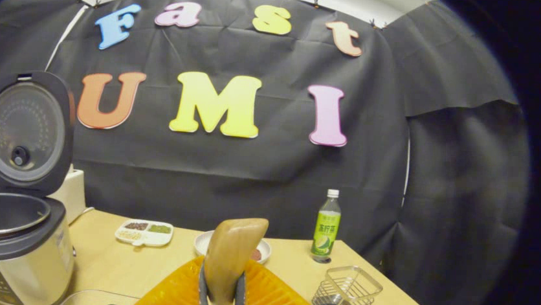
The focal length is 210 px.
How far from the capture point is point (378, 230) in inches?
32.59

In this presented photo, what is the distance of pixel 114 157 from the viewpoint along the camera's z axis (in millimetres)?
648

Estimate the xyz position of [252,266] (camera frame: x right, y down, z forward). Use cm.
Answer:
(-0.7, 7.7, 10.8)

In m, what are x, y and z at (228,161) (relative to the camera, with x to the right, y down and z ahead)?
(-0.163, 0.039, 0.791)

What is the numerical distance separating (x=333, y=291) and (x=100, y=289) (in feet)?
1.251

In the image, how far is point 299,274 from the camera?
39.9 cm

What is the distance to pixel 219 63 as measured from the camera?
82.0cm

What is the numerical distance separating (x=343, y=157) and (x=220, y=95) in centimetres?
59.0

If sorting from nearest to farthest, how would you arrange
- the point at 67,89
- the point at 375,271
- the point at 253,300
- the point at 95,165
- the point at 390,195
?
the point at 253,300, the point at 67,89, the point at 375,271, the point at 95,165, the point at 390,195

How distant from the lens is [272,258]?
1.546 feet

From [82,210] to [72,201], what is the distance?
10.2cm

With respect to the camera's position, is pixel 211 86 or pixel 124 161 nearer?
pixel 124 161

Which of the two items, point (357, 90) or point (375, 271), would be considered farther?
point (357, 90)

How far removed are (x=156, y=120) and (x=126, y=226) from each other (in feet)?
1.592

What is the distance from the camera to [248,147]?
0.814m

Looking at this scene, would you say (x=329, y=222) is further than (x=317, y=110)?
No

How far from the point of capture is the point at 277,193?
81.4 cm

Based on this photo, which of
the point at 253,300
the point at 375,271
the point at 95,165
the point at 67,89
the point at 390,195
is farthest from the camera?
the point at 390,195

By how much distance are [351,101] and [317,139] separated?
0.282 metres

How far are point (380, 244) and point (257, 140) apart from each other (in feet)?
2.690

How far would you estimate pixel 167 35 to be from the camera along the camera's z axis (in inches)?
29.40

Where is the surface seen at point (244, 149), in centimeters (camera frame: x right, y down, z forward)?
(-9.9, -1.4, 81.0)

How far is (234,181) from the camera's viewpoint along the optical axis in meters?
0.785
